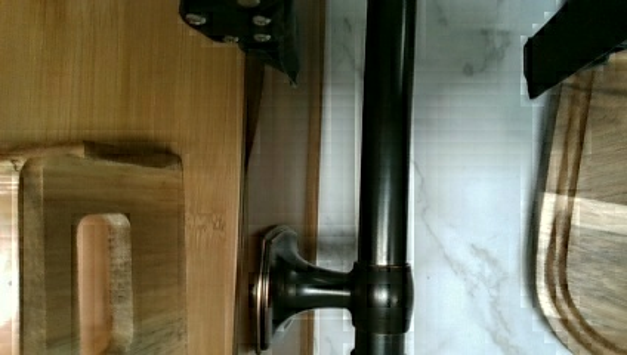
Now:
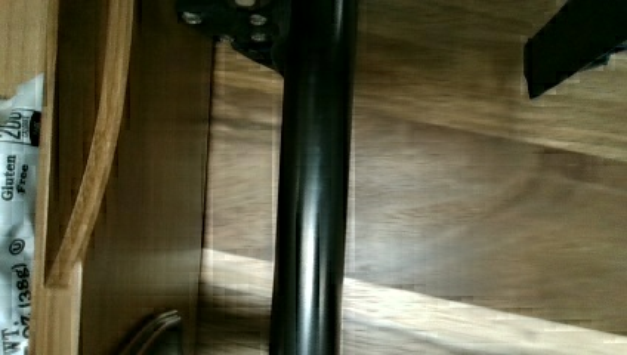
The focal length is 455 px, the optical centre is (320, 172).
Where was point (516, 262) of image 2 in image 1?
out of view
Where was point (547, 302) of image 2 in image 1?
out of view
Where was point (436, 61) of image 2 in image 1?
out of view
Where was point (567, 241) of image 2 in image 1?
out of view
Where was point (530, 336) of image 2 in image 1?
out of view
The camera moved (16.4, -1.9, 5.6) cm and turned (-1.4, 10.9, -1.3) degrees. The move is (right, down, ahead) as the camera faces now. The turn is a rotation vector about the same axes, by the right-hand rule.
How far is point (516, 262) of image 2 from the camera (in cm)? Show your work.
Same point in image 1: out of view, so can't triangulate
Depth: about 19.7 cm
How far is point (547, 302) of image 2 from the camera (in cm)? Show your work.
Same point in image 1: out of view, so can't triangulate
Depth: about 19.7 cm
